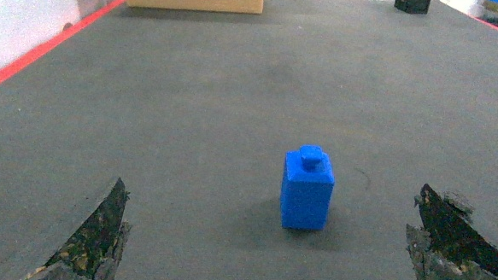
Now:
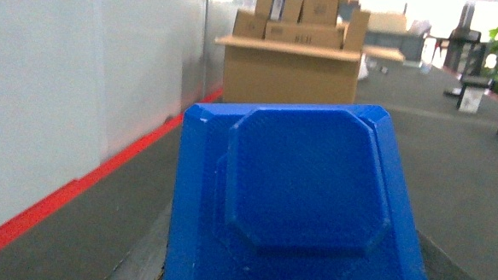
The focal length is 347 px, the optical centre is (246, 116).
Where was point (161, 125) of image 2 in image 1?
[59, 33]
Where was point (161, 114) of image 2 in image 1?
[57, 22]
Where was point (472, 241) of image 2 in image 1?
[375, 83]
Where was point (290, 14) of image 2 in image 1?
out of view
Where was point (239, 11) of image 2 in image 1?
out of view
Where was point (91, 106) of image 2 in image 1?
out of view
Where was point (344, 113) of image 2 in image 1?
moved
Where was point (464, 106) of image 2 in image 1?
out of view
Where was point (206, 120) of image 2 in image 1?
moved
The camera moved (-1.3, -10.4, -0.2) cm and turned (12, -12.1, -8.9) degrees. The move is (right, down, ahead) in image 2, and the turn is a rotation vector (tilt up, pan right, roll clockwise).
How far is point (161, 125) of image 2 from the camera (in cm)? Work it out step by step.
Same point in image 1: (59, 33)
Lens distortion: small
Without the rotation = (59, 33) rotated by (-12, 12.1, 8.9) degrees = (157, 91)
Disparity in y = 91 - 125 = -34 px
Pixels from centre = 91 - 116 = -25 px
Depth = (focal length × move down - pixels from centre × move ahead) / disparity = (347 × (-10.4) - (-25) × (-0.2)) / (-34) = (-3608.8 - 5) / (-34) = -3613.8 / (-34) = 106.3 cm
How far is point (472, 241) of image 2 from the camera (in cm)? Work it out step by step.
Same point in image 1: (375, 83)
Lens distortion: small
Without the rotation = (375, 83) rotated by (-12, 12.1, 8.9) degrees = (467, 185)
Disparity in y = 185 - 241 = -56 px
Pixels from centre = 185 - 116 = 69 px
Depth = (focal length × move down - pixels from centre × move ahead) / disparity = (347 × (-10.4) - 69 × (-0.2)) / (-56) = (-3608.8 - (-13.8)) / (-56) = -3595 / (-56) = 64.2 cm
